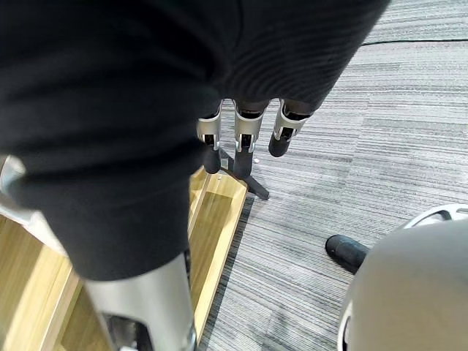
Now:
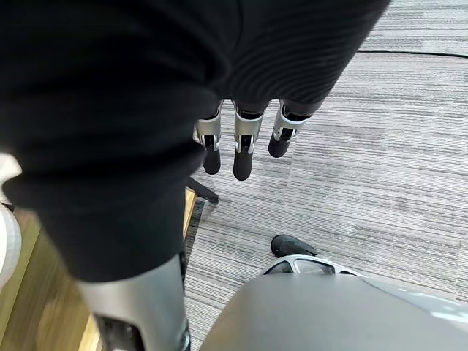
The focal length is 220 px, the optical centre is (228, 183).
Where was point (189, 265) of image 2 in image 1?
[236, 260]
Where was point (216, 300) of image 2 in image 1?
[263, 297]
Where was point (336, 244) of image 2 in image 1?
hidden
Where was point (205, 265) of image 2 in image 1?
[252, 260]
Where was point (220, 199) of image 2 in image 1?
[270, 197]
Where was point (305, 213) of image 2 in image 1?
[366, 215]
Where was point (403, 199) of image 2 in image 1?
out of view
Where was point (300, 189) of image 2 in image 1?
[361, 188]
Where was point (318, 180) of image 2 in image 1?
[383, 180]
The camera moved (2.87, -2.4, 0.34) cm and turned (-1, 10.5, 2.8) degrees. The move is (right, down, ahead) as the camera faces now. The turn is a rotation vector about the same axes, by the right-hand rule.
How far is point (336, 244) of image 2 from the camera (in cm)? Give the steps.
Match in image 1: hidden, so can't triangulate
Depth by eye ≈ 51.4 cm
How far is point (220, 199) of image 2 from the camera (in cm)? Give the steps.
Match in image 1: (270, 197)
Lens distortion: small
Without the rotation = (270, 197) rotated by (1, -10.5, -2.8) degrees = (230, 192)
Shift in x = 230 − 220 = 10 px
Pixels from centre = 230 − 228 = 2 px
Depth = (focal length × move right − pixels from centre × move ahead) ÷ shift = (220 × 2.87 − 2 × 0.34) ÷ 10 = (631.4 − 0.68) ÷ 10 = 630.72 ÷ 10 = 63.1 cm
